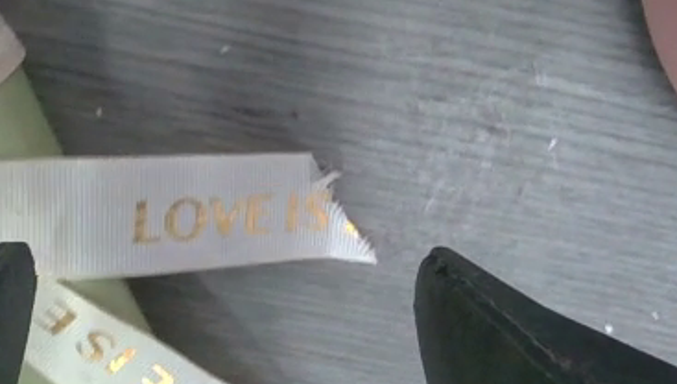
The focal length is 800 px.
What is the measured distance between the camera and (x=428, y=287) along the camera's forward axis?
0.143 meters

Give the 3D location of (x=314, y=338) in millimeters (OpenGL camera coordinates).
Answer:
(-7, -37, -203)

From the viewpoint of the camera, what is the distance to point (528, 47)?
18.8 centimetres

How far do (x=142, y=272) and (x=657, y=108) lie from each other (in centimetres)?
12.5

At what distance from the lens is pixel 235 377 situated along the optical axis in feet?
0.668

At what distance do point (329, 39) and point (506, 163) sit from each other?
2.03 inches

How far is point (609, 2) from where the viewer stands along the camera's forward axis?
0.615 feet

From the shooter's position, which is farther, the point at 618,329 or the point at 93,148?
the point at 618,329

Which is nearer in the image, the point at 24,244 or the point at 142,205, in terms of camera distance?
the point at 24,244

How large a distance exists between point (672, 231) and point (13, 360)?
155 millimetres

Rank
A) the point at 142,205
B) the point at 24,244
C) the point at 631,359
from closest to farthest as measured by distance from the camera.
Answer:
the point at 631,359 → the point at 24,244 → the point at 142,205

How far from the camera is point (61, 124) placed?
0.181m

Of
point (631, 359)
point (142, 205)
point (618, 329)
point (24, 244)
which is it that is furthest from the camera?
point (618, 329)

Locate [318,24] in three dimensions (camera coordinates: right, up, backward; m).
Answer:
(-0.005, 0.038, -0.181)

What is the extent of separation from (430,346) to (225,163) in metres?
0.063

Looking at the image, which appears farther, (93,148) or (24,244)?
(93,148)

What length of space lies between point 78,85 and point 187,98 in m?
0.025

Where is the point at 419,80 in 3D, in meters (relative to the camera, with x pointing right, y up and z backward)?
(0.018, 0.026, -0.187)

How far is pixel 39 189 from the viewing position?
15.2cm

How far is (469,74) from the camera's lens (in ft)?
0.618

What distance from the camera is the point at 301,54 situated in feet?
0.599

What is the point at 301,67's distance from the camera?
0.602ft

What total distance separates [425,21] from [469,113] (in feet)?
0.079
